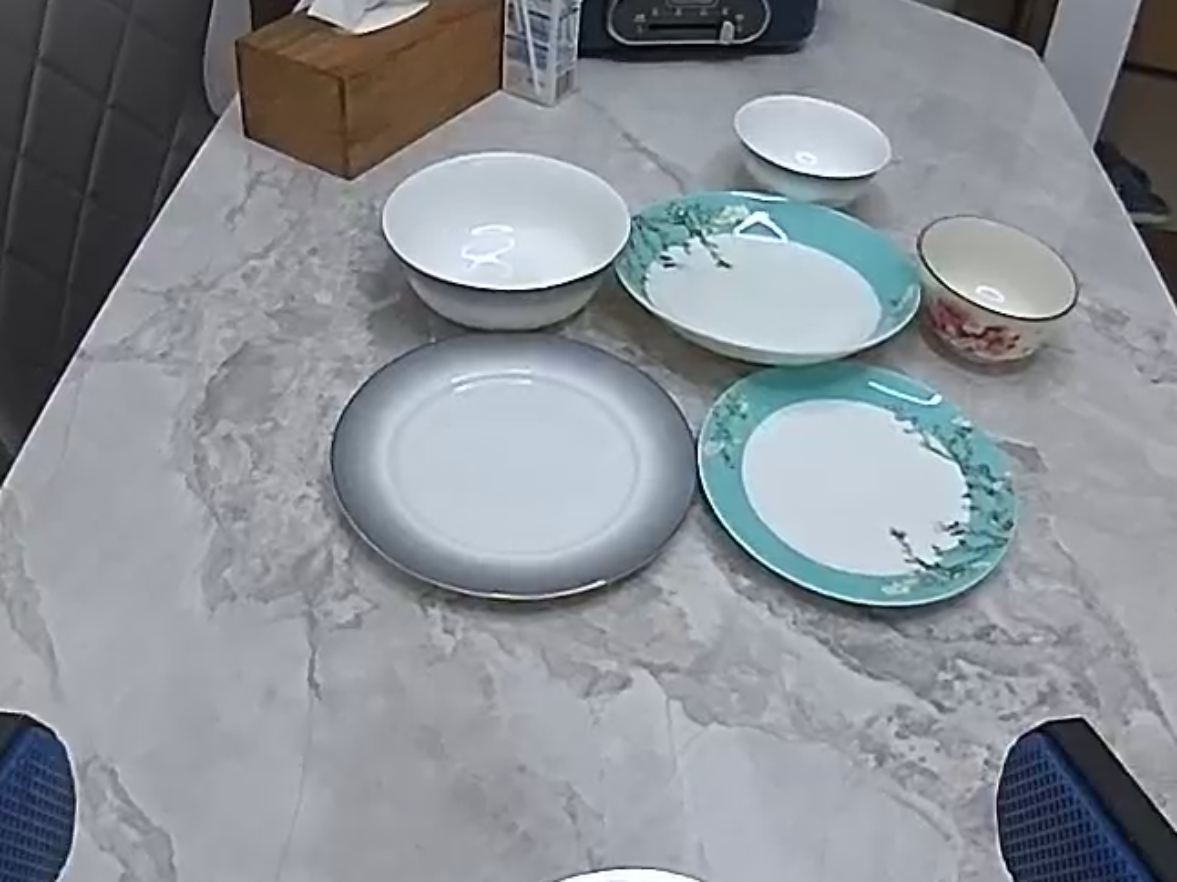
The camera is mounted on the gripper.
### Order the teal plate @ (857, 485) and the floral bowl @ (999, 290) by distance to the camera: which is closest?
teal plate

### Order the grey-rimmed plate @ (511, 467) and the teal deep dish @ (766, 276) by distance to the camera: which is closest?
grey-rimmed plate

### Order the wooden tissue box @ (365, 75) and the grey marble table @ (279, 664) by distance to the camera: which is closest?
grey marble table

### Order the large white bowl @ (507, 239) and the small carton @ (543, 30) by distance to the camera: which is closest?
large white bowl

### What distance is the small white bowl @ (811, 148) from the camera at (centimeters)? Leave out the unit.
83.4

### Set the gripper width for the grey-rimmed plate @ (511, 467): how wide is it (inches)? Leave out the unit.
7.9

